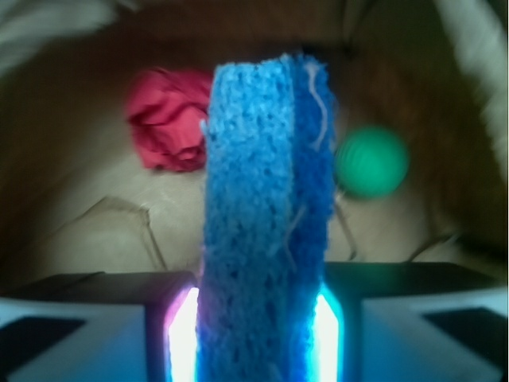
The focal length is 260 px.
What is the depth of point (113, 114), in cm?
13.8
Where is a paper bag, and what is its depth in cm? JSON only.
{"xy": [48, 33], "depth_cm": 7.7}
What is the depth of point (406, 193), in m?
0.171
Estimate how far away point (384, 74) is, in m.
0.150
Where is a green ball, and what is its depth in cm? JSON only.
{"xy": [371, 161], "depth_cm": 13.7}
